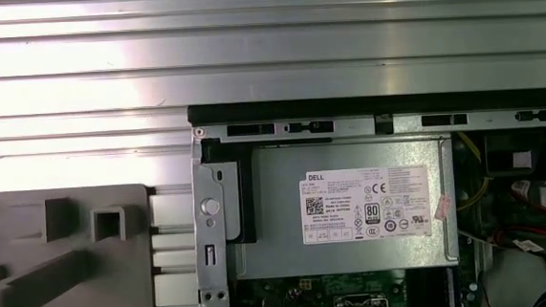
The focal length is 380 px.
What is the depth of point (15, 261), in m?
0.365
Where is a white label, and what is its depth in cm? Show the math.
Pixel: (368, 203)
Endpoints: (301, 208), (429, 200)
Span in pixels = sqrt((429 - 301)^2 + (208 - 200)^2) = 128 px
Actual span: about 7.7 cm
Distance = focal length * actual span / span in pixels = 380 * 7.7 / 128 = 22.9 cm
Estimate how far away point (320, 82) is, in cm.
38.4
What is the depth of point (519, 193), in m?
0.314
